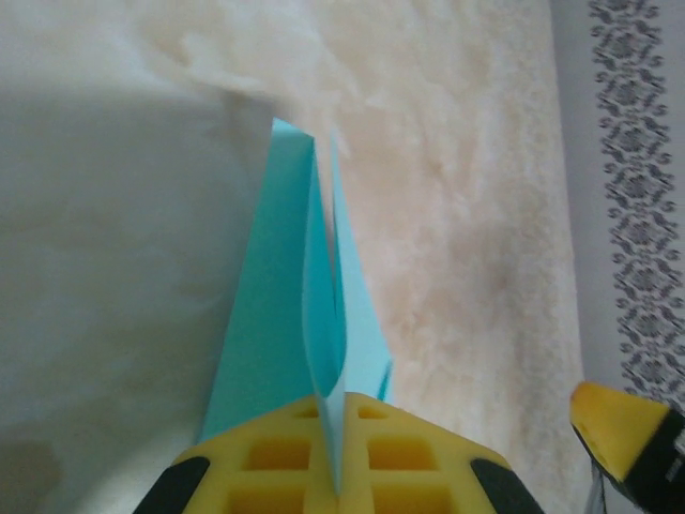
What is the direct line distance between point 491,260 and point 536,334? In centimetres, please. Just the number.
12.1
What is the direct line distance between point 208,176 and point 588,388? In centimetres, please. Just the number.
27.2
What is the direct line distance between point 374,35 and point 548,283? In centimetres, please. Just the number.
31.7
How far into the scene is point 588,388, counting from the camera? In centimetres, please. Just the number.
26.8
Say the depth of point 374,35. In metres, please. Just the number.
0.182
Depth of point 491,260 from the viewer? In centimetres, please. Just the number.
28.3
